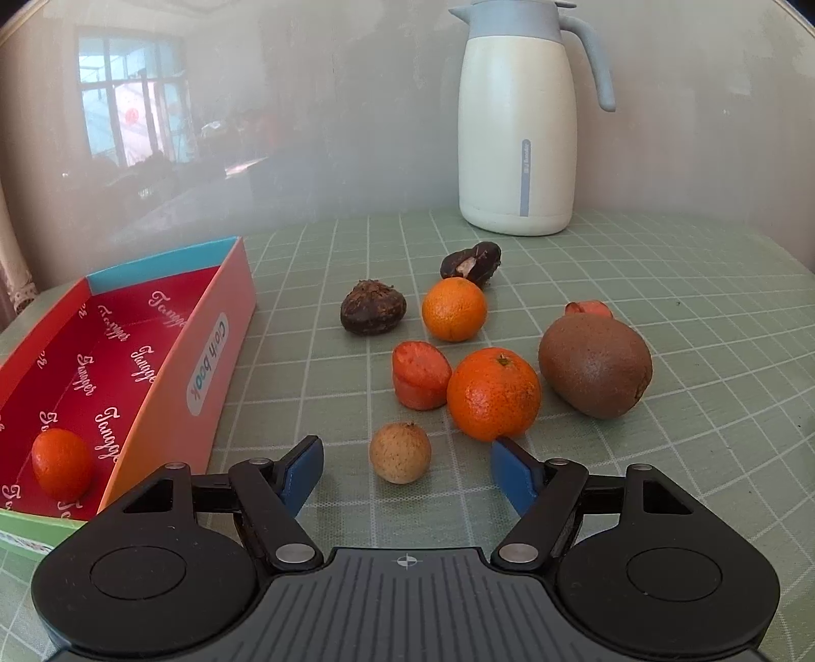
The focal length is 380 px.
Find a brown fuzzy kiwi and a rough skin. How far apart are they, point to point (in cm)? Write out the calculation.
Brown fuzzy kiwi: at (595, 364), depth ≈ 15.0 cm
Rough skin: at (400, 452), depth ≈ 13.8 cm
Offset in the image plane ≈ 8.9 cm
Depth offset = 15.0 − 13.8 = 1.2 cm
Total distance = √(offset in the image plane² + depth offset²) = √(8.9² + 1.2²) = 9.0 cm
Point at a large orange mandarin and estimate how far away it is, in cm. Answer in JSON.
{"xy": [492, 393], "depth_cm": 14.2}
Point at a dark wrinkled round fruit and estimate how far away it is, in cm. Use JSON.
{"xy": [373, 306], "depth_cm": 22.2}
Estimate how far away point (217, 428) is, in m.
0.177
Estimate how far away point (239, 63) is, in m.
0.318
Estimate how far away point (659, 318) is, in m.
0.230
